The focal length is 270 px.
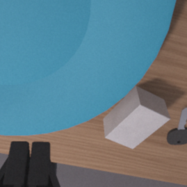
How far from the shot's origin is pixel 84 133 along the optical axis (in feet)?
0.94

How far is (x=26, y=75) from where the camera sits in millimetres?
227

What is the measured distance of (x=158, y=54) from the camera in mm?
225

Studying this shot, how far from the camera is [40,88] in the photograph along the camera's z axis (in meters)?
0.23

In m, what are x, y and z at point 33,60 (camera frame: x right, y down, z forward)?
(-0.049, -0.027, 0.217)

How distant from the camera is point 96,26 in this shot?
19.9cm

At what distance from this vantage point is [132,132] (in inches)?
9.80

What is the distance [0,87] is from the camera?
233mm

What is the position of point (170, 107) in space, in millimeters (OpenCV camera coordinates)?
(72, 13, 265)

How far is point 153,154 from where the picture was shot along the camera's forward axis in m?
0.31

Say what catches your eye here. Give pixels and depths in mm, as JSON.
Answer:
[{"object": "plate", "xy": [5, 26], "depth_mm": 196}, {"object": "block", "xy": [135, 117], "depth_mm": 236}, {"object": "key", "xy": [181, 131], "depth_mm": 284}]
